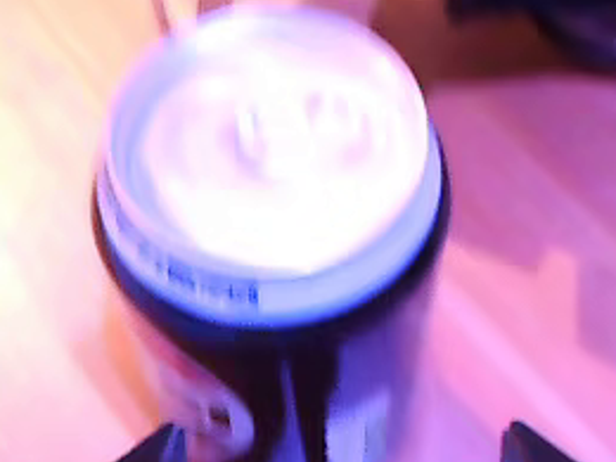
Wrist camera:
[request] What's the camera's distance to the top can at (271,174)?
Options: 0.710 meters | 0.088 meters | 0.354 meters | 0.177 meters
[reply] 0.177 meters
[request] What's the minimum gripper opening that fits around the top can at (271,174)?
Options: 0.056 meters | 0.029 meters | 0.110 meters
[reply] 0.056 meters
